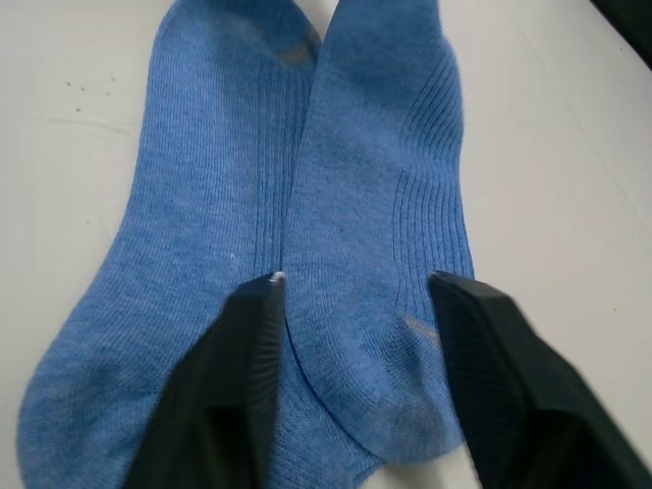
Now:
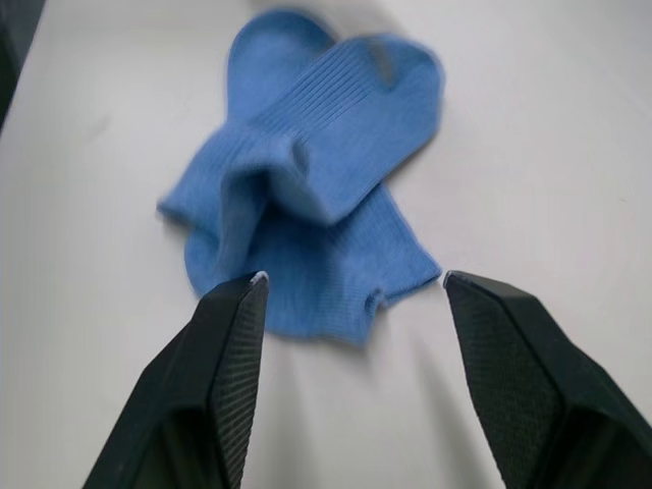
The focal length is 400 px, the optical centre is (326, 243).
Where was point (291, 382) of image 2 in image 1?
out of view
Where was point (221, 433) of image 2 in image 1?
on the gripper
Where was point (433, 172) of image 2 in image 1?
hidden
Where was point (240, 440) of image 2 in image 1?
on the gripper
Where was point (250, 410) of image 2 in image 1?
on the gripper
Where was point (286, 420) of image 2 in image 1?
out of view
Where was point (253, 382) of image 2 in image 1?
on the gripper
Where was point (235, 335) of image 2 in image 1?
on the gripper
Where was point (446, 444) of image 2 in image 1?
out of view
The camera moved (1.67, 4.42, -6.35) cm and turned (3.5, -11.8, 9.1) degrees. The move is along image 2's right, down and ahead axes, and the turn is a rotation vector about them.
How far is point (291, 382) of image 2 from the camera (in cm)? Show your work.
In image 1: out of view, so can't triangulate
Depth by eye ≈ 14.2 cm
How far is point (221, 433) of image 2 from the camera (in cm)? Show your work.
In image 1: it moves with the camera, so can't triangulate
Depth by eye ≈ 6.3 cm
